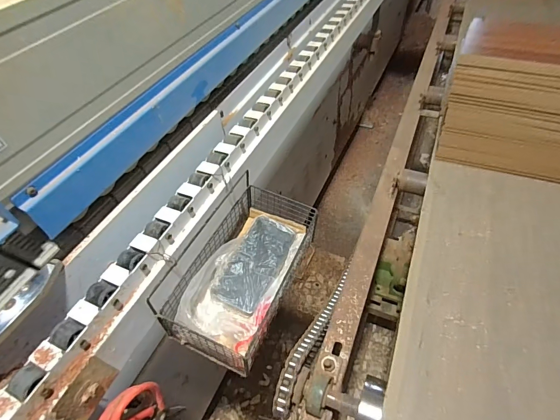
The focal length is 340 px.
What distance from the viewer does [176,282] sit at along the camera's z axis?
1.523 ft

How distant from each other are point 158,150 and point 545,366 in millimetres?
664

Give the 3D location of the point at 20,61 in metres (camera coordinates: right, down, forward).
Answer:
(-0.255, -0.146, 0.334)

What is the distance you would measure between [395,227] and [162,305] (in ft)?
3.962

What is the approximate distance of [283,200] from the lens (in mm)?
580

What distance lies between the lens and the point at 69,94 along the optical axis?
1.268ft

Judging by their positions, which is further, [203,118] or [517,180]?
[517,180]

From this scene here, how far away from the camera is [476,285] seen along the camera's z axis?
1.924 ft

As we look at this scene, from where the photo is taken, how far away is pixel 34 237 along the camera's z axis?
0.428 meters

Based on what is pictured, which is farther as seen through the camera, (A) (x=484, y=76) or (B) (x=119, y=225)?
(A) (x=484, y=76)

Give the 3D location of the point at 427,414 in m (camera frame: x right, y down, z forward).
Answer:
(0.200, 0.279, 0.463)

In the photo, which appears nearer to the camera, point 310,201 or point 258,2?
point 258,2

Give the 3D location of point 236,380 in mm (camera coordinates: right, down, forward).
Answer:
(-147, 584, 1161)

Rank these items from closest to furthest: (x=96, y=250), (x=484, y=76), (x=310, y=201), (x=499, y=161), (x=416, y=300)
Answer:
1. (x=96, y=250)
2. (x=416, y=300)
3. (x=484, y=76)
4. (x=499, y=161)
5. (x=310, y=201)

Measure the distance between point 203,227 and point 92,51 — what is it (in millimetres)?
252

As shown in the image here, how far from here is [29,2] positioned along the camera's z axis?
0.330m

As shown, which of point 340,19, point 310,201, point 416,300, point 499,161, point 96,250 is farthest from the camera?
point 310,201

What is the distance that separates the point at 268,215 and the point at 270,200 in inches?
1.38

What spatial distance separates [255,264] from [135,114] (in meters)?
0.285

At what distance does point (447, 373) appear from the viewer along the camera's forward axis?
19.56 inches

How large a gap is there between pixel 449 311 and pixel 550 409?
0.167 metres

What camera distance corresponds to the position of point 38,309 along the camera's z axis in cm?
39.6

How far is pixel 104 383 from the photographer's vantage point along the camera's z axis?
1.285ft
